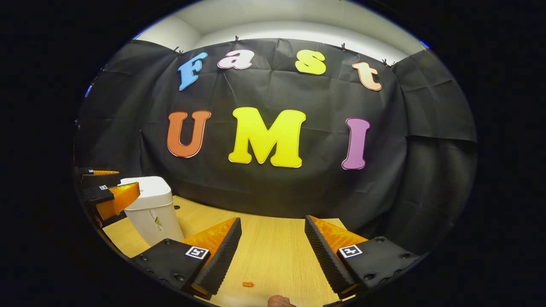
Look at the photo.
distance camera point x=213, y=119
[m] A rough figure will do.
Answer:
0.64
distance camera point x=207, y=243
[m] A rough figure will do.
Answer:
0.08
distance camera point x=224, y=213
[m] A rough figure will do.
Answer:
0.67
distance camera point x=376, y=120
[m] A rough figure will do.
Answer:
0.64
distance camera point x=160, y=192
[m] A rough figure will do.
Answer:
0.28
distance camera point x=241, y=217
[m] A rough figure will do.
Answer:
0.66
Give the depth of point x=200, y=98 relative to the camera. [m] A rough figure will do.
Answer:
0.63
Estimate, in the real 3D scene, the distance from point x=200, y=98 to point x=241, y=217. [m] A rough figure will do.
Answer:
0.79
